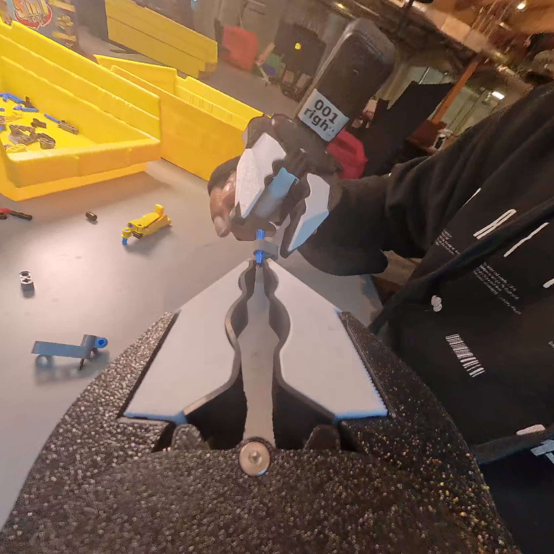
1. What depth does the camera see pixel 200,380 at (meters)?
0.069 meters
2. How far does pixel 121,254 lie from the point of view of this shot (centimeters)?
26.1 centimeters
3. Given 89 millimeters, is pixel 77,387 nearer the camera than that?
Nope
